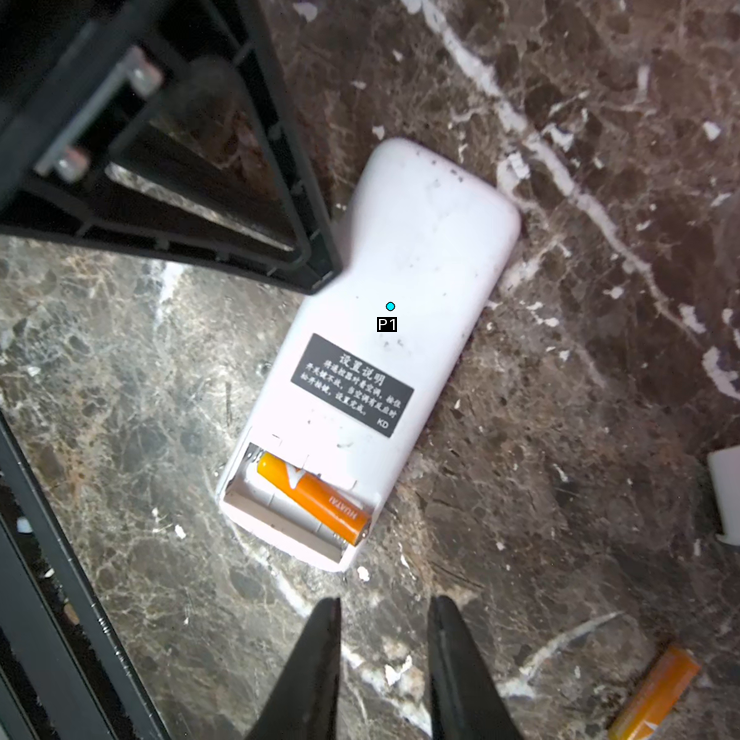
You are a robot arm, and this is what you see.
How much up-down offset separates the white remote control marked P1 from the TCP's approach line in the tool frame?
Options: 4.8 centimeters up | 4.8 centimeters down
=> 4.8 centimeters up
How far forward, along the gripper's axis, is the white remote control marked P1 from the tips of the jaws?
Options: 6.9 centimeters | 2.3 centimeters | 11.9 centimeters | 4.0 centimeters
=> 6.9 centimeters
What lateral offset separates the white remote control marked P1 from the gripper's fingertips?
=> 0.5 centimeters right.
